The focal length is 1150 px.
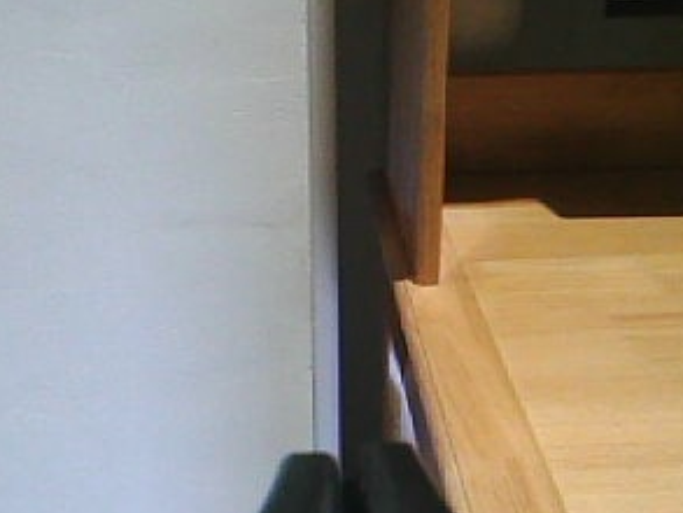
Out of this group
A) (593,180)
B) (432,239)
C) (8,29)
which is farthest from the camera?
(593,180)

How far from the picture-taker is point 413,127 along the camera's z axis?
72.9cm

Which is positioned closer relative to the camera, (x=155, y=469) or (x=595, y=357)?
(x=595, y=357)

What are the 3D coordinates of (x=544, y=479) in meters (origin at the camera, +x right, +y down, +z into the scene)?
(0.093, 0.102, 0.533)

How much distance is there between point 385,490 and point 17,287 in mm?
666

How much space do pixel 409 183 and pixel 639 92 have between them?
0.271 meters

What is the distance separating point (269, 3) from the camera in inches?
26.48

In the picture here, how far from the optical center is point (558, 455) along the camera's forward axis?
552mm

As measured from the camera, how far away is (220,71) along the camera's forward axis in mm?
688

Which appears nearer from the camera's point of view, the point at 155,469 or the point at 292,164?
the point at 292,164

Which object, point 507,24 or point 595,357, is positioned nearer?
point 595,357

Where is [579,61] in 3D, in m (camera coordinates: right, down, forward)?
(0.195, -0.160, 0.946)

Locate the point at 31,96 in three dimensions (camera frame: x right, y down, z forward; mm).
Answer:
(-186, -96, 690)

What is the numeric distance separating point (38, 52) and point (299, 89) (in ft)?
0.511

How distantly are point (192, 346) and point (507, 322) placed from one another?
21.0cm

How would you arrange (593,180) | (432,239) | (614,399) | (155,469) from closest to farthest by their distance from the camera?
(614,399)
(432,239)
(155,469)
(593,180)

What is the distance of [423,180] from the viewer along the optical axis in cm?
72.0

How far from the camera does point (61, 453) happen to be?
78.6 centimetres

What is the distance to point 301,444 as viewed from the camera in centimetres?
79.0

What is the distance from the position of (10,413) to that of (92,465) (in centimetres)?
6.6

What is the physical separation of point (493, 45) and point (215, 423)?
385mm

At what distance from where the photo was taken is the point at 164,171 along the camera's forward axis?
712 mm

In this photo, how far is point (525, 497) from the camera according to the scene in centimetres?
52.1
